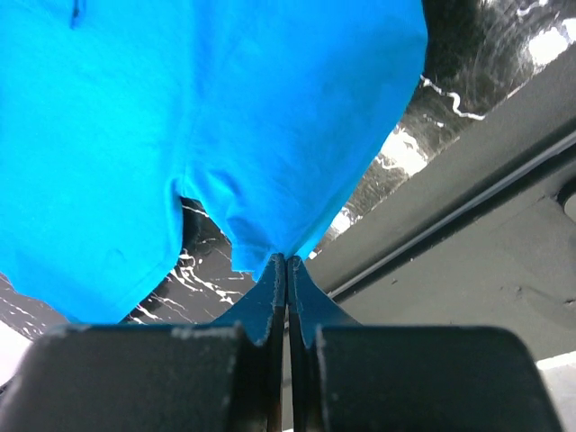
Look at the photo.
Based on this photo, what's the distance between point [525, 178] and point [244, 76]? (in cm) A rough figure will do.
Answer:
16 cm
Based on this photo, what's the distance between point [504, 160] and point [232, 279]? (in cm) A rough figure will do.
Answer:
23 cm
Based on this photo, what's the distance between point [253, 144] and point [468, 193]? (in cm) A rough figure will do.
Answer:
13 cm
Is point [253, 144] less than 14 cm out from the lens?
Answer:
no
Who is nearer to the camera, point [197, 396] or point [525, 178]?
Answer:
point [197, 396]
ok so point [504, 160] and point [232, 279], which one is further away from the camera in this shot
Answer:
point [232, 279]
